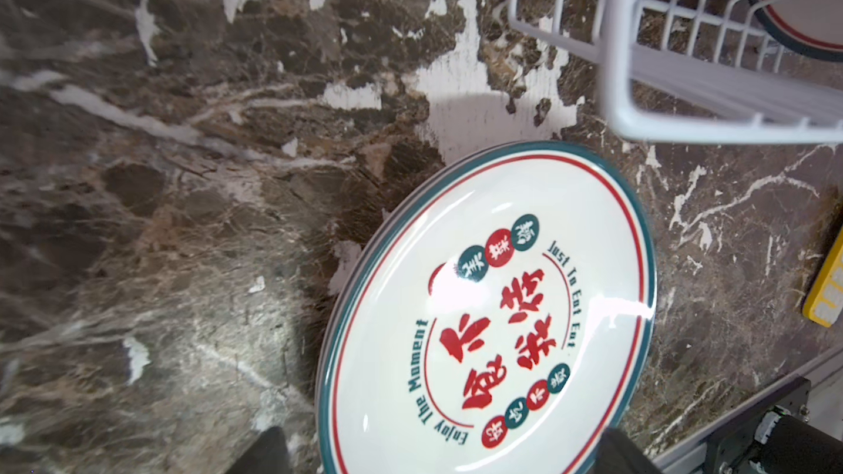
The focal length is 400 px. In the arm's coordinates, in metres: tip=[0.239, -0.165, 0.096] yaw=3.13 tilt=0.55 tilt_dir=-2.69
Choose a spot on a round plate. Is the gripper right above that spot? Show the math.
Round plate: at (487, 338)
Going straight down, the gripper lands at: (353, 333)
Offset right in the image: about 0.074 m
Offset up in the image: about -0.029 m
Image right, in the arm's axes = (cos(yaw), sin(yaw)) = (cos(3.13), sin(3.13)) = (-1.000, 0.012)
Image up, in the arm's axes = (-sin(yaw), cos(yaw)) = (-0.012, -1.000)
Move = offset right * image right + offset up * image up = 0.074 * (-1.000, 0.012) + (-0.029) * (-0.012, -1.000) = (-0.074, 0.030) m
Target = tip + move = (0.239, -0.165) + (-0.074, 0.030) = (0.165, -0.135) m
Distance to move = sqrt((-0.074)^2 + 0.030^2) = 0.080 m
Lined up (within 0.02 m)? 0.080 >= 0.02, so no
